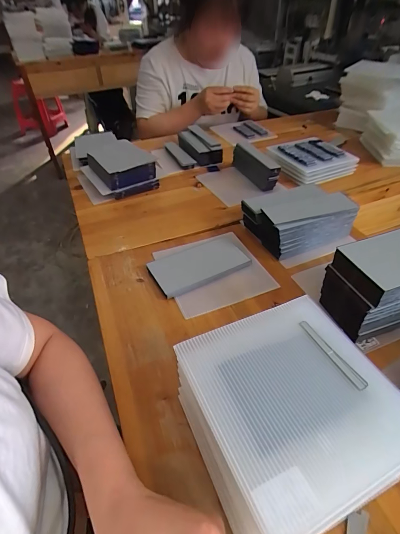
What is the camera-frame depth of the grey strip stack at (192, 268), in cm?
52.3
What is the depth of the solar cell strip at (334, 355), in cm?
29.1
